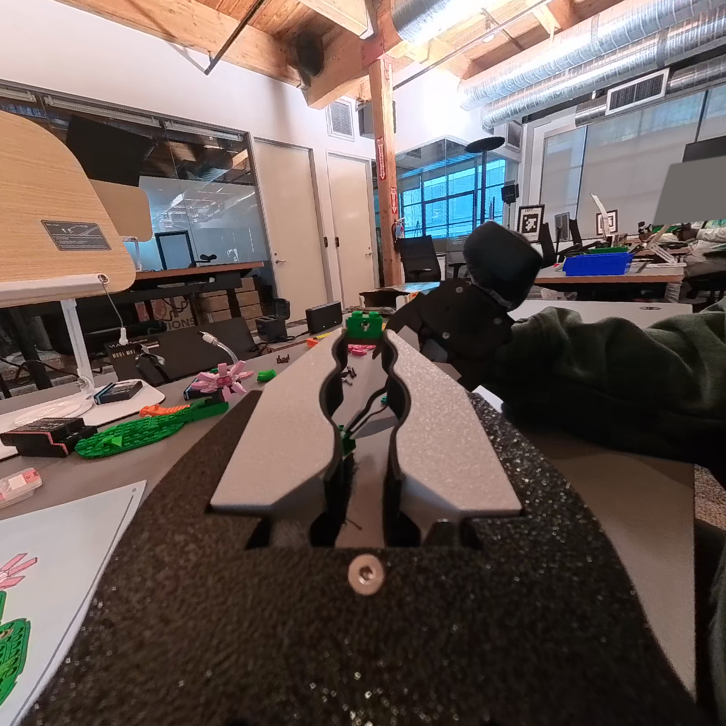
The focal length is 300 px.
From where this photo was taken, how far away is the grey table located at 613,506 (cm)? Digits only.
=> 19
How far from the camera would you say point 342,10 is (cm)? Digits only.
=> 290
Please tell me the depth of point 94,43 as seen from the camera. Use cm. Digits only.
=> 271
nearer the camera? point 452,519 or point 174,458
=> point 452,519
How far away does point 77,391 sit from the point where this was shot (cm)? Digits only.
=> 49
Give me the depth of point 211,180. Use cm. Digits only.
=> 361
